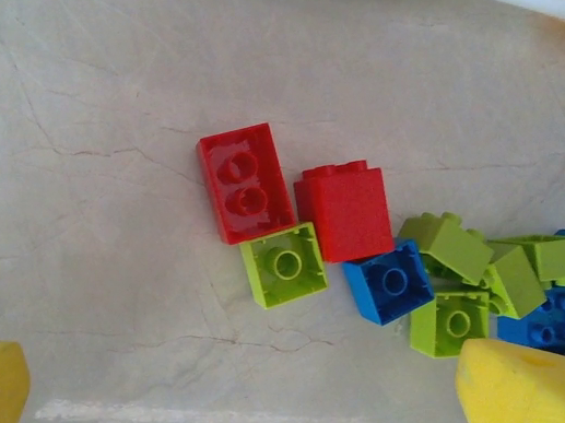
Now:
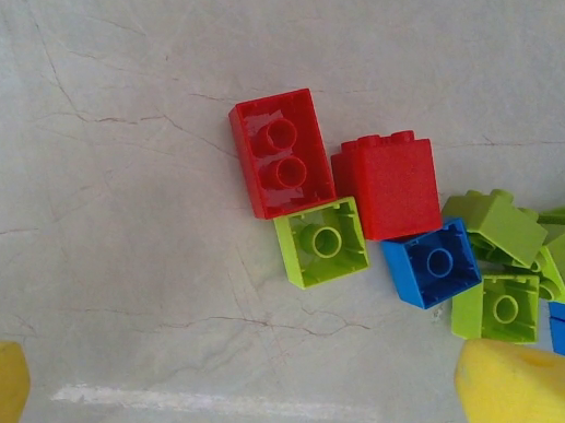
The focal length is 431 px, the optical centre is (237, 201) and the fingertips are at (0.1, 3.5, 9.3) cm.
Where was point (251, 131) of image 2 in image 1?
[216, 162]
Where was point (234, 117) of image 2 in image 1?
[200, 150]
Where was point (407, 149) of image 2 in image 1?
[360, 177]
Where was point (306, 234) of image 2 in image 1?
[270, 257]
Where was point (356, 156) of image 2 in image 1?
[314, 185]
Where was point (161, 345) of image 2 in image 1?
[134, 364]
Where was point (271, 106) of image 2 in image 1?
[234, 139]
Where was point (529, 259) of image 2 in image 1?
[477, 277]
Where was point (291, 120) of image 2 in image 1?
[252, 152]
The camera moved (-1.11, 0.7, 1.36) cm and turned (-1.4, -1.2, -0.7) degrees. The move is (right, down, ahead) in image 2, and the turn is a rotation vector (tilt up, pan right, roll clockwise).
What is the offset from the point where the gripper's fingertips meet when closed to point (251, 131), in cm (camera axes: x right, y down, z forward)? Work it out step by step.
In image 1: (216, 162)
Lens distortion: small
Corrected for the turn = (216, 162) rotated by (1.4, 1.2, 0.7) degrees = (226, 151)
Disparity in x = 226 - 251 = -25 px
Pixels from centre = 226 - 237 = -11 px
Depth = (focal length × move right - pixels from centre × move ahead) / disparity = (431 × (-1.11) - (-11) × 1.36) / (-25) = (-478.41 - (-14.96)) / (-25) = -463.45 / (-25) = 18.5 cm
Right of the camera = (x - centre x) × depth / focal length = (251 - 237) × 18.5 / 431 = 0.6 cm
Down from the camera = (y - centre y) × depth / focal length = (131 - 201) × 18.5 / 431 = -3.0 cm
From the fingertips = (right, down, depth) - fingertips = (0.6, -3.0, 18.5) - (0.1, 3.5, 9.3) = (0.5, -6.5, 9.2) cm
Would the fingertips close on that exact spot? no
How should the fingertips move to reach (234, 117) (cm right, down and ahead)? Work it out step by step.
In image 1: (200, 150)
Lens distortion: small
Corrected for the turn = (200, 150) rotated by (1.4, 1.2, 0.7) degrees = (210, 139)
Disparity in x = 210 - 234 = -24 px
Pixels from centre = 210 - 237 = -27 px
Depth = (focal length × move right - pixels from centre × move ahead) / disparity = (431 × (-1.11) - (-27) × 1.36) / (-24) = (-478.41 - (-36.72)) / (-24) = -441.69 / (-24) = 18.4 cm
Right of the camera = (x - centre x) × depth / focal length = (234 - 237) × 18.4 / 431 = -0.1 cm
Down from the camera = (y - centre y) × depth / focal length = (117 - 201) × 18.4 / 431 = -3.6 cm
From the fingertips = (right, down, depth) - fingertips = (-0.1, -3.6, 18.4) - (0.1, 3.5, 9.3) = (-0.2, -7.1, 9.1) cm
Would the fingertips close on that exact spot? no
